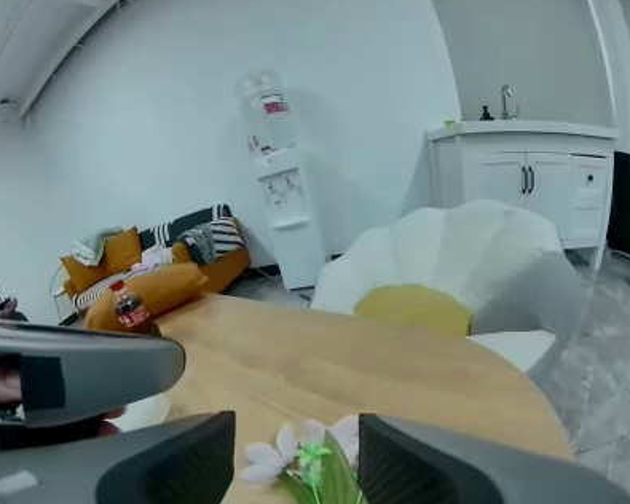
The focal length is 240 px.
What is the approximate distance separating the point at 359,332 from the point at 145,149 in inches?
84.37

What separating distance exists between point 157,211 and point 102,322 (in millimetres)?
1713

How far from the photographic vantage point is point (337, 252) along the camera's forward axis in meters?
1.75

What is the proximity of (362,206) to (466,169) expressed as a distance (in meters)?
0.70

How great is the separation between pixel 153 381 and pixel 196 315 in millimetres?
477

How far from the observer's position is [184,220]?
1.77 meters

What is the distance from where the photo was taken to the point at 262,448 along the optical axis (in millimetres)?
158

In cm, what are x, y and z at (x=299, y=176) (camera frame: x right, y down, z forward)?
(-8.1, -40.6, 128.7)

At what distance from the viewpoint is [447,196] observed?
124.7cm

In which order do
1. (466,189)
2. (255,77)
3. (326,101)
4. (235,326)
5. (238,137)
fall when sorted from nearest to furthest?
(235,326), (466,189), (255,77), (326,101), (238,137)

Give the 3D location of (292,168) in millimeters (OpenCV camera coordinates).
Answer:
(-114, -447, 1274)

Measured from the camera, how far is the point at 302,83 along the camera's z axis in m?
1.39

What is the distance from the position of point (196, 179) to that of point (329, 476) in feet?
6.36

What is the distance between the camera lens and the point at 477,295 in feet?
2.28

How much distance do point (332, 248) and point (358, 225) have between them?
0.24m

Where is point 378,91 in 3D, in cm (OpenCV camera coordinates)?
(38.5, -96.1, 134.2)

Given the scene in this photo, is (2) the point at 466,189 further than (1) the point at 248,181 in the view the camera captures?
No

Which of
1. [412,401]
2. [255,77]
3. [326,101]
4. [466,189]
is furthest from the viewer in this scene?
[326,101]

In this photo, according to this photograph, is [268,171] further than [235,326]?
Yes

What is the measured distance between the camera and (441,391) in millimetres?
218

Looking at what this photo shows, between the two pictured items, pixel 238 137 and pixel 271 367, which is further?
pixel 238 137

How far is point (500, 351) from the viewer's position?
407mm

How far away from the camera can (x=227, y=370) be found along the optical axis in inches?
12.37
